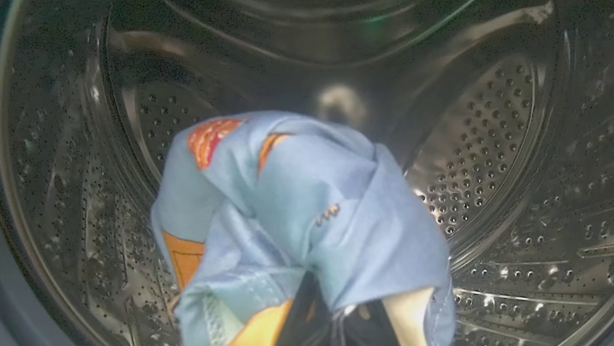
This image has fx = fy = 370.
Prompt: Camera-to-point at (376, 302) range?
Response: 7.8 centimetres.

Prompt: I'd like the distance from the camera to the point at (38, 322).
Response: 15.5 centimetres.

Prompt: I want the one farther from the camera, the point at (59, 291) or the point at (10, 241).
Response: The point at (59, 291).

